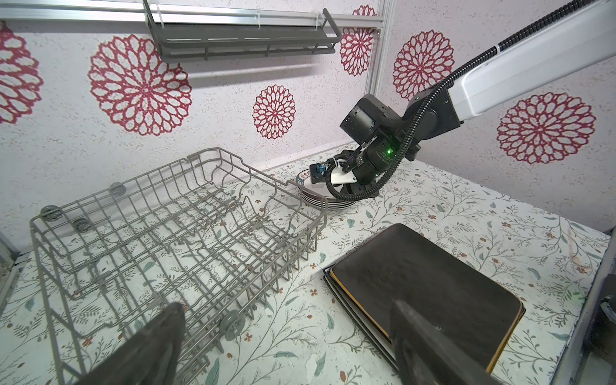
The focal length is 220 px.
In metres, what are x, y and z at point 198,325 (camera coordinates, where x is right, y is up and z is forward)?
(-0.147, -0.202, 0.347)

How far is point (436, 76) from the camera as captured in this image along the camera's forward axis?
72.7cm

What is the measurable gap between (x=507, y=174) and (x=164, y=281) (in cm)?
94.9

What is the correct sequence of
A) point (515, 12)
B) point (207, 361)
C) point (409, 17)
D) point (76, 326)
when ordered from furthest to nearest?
1. point (409, 17)
2. point (515, 12)
3. point (76, 326)
4. point (207, 361)

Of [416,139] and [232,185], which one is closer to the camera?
[416,139]

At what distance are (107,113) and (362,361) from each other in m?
0.69

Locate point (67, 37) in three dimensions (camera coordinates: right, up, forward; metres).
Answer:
(-0.436, 0.284, 0.423)

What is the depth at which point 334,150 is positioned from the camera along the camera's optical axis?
885 millimetres

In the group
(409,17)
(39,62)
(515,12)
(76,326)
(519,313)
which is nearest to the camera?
(519,313)

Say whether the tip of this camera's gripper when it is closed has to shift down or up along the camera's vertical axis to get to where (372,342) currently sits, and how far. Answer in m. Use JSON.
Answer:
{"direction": "down", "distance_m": 0.163}

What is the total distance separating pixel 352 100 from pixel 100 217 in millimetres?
939

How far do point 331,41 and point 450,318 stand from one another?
0.66m

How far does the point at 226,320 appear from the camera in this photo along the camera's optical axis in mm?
335

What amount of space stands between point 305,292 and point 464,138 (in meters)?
0.72

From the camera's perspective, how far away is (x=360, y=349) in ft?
1.04

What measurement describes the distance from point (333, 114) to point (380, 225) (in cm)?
53.1

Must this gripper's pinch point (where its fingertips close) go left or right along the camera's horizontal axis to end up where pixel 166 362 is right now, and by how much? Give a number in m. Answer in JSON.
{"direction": "left", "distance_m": 0.043}

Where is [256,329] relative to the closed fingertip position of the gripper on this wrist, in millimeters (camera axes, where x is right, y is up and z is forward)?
(-52, -156, 250)

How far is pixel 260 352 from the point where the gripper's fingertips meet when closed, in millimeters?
286

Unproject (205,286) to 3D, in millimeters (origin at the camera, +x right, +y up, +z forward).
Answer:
(-156, -167, 401)

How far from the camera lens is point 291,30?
0.61 meters

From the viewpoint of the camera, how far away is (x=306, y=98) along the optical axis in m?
0.79

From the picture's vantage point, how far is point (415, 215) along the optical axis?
0.56m

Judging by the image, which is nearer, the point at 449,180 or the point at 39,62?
the point at 39,62

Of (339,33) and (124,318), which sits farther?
(339,33)

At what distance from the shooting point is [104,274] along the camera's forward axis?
42.0cm

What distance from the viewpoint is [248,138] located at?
28.90 inches
